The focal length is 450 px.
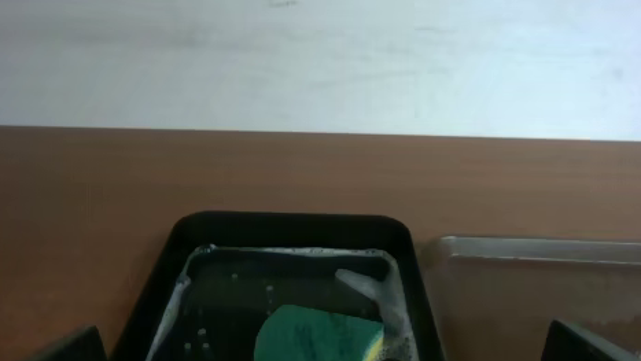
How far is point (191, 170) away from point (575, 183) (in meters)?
0.454

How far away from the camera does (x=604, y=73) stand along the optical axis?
1.939 feet

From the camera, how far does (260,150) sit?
57.8 centimetres

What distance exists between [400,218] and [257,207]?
14.5 cm

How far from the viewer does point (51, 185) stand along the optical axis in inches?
18.98

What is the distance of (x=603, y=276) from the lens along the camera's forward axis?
1.220ft

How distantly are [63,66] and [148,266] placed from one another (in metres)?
0.370

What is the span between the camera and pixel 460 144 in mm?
610

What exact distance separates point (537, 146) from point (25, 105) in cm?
70.9

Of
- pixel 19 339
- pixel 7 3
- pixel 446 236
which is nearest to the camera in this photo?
pixel 19 339

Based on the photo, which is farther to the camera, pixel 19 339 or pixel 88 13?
pixel 88 13

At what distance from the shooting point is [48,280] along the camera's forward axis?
352 mm

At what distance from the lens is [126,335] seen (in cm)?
26.8

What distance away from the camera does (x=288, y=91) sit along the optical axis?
606 mm

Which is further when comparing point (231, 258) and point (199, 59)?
point (199, 59)

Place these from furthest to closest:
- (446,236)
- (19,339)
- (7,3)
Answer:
(7,3) → (446,236) → (19,339)

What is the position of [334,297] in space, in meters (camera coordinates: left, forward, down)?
(-0.010, 0.329, 0.087)

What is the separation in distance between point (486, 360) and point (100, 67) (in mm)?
568

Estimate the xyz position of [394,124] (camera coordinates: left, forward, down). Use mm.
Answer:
(-105, 628, -79)

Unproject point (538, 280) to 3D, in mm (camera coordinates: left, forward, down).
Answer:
(-183, 366, 84)

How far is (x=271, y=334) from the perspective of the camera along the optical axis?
0.874ft

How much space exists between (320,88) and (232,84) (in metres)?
0.118

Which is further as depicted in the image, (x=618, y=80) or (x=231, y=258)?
(x=618, y=80)
